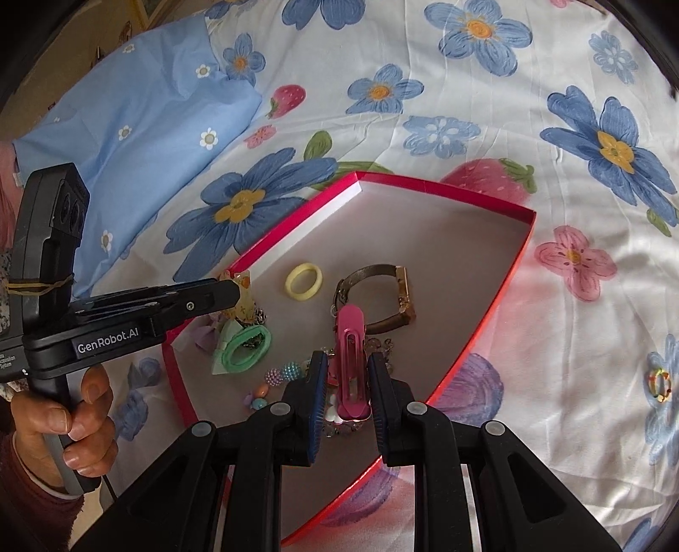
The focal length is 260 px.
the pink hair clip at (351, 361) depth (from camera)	12.1 cm.
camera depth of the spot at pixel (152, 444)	13.1 cm.
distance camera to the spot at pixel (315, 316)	20.0 cm.
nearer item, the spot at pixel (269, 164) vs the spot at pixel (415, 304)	The spot at pixel (415, 304).
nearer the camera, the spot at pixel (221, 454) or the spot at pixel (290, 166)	The spot at pixel (221, 454).
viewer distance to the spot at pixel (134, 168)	38.0 cm.
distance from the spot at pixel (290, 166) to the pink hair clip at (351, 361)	34.4 cm.
